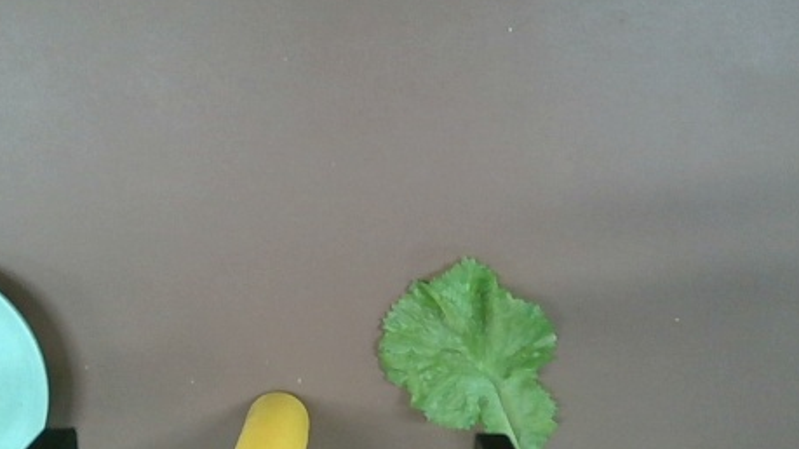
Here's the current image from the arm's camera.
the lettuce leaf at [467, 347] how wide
I'd estimate 14.7 centimeters.
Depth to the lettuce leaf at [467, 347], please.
That's 48.9 centimeters.
